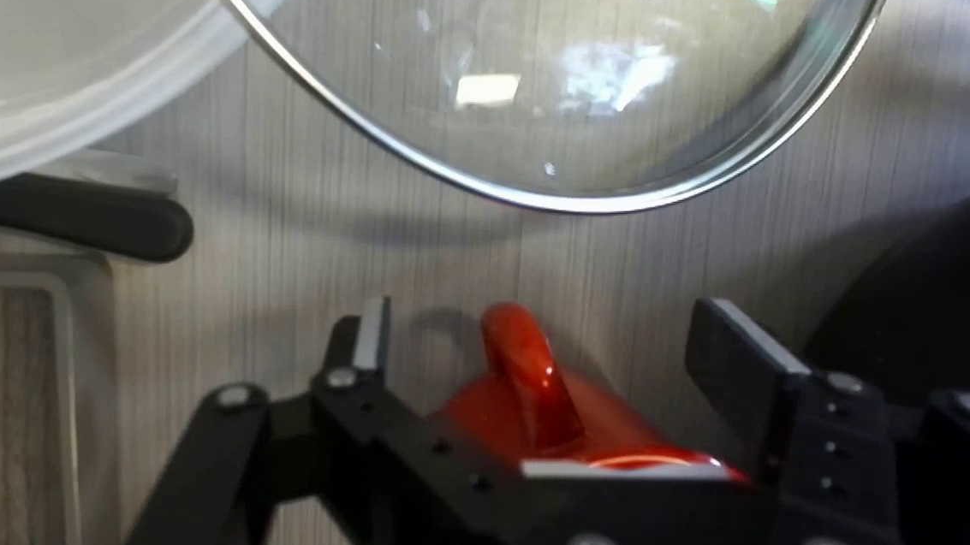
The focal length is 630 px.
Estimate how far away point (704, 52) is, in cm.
20.9
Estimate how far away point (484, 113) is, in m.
0.205
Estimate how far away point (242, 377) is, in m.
0.211
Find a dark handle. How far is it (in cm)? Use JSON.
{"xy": [127, 222], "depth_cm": 18.9}
